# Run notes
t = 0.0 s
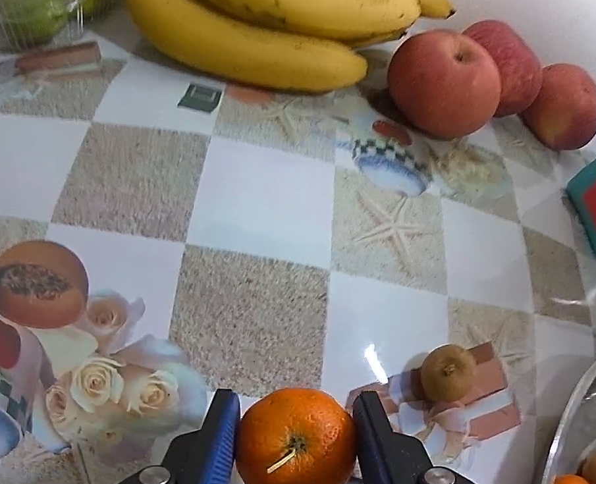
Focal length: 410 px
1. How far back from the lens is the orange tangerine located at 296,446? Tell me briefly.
I'd say 9.6 cm.
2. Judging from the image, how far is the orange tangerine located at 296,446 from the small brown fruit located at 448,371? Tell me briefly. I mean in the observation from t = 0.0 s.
My estimate is 8.8 cm.
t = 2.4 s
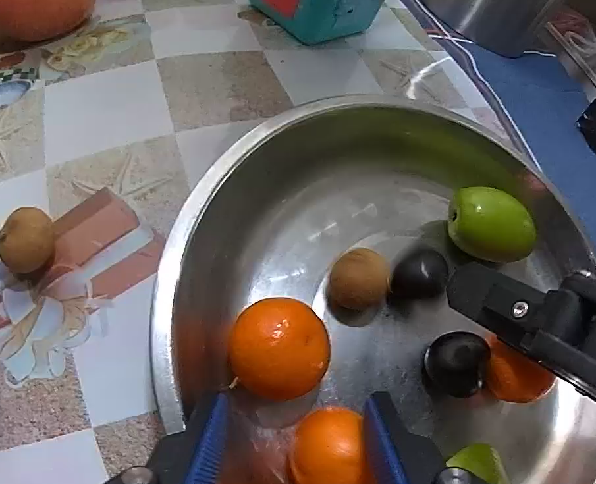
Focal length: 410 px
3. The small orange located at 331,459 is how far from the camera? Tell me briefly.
Somewhere near 10.7 cm.
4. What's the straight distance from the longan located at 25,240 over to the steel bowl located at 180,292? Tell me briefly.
6.8 cm
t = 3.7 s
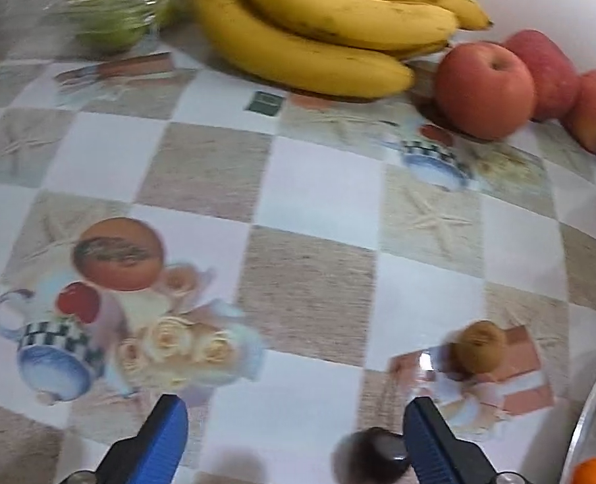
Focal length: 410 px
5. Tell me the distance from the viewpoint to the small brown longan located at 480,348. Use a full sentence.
The small brown longan located at 480,348 sits about 17.0 cm away.
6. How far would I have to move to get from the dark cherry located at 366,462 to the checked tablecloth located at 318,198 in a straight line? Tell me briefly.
That's roughly 13.5 cm.
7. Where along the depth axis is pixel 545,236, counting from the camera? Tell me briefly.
Looks like 23.3 cm.
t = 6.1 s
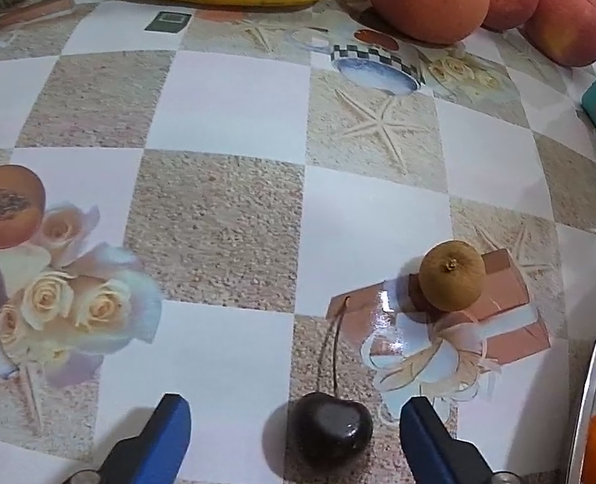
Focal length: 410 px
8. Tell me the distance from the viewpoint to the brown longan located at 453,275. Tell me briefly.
About 13.3 cm from the camera.
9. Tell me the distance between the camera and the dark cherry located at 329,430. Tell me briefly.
Roughly 10.9 cm from the viewpoint.
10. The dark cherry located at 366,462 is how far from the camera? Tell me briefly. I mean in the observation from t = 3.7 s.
Roughly 14.9 cm.
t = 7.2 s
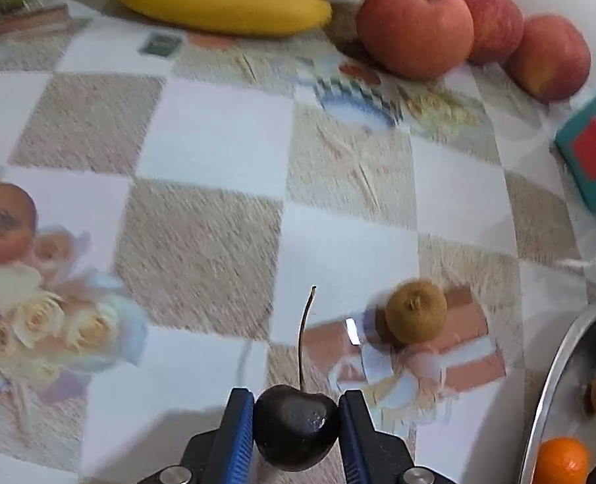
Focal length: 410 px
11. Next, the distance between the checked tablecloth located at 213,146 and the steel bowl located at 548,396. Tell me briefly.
approx 18.2 cm
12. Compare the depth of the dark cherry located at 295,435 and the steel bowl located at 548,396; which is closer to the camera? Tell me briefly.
Should be the dark cherry.
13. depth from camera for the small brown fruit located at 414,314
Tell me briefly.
Looks like 14.7 cm.
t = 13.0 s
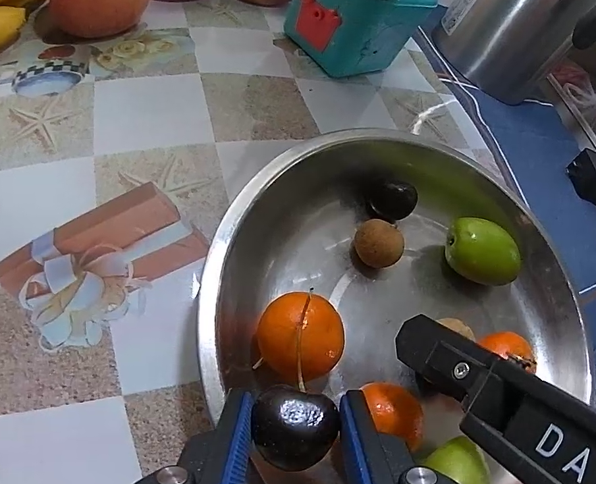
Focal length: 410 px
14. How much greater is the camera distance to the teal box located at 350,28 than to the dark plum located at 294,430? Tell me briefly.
by 13.5 cm
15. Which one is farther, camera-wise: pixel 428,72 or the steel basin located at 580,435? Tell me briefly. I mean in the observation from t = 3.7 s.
Pixel 428,72 is the more distant one.
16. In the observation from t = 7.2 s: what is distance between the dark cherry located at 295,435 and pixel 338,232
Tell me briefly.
About 9.4 cm, straight-line.
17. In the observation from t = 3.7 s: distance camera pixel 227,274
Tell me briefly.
It's about 19.3 cm away.
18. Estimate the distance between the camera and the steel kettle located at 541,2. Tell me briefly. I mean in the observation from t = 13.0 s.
Roughly 27.2 cm from the viewpoint.
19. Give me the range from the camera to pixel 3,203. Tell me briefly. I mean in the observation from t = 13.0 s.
Somewhere near 16.1 cm.
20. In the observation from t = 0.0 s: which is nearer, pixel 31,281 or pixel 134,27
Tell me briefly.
Pretty sure it's pixel 31,281.
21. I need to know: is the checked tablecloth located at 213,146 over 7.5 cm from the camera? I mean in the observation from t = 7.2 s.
Yes.
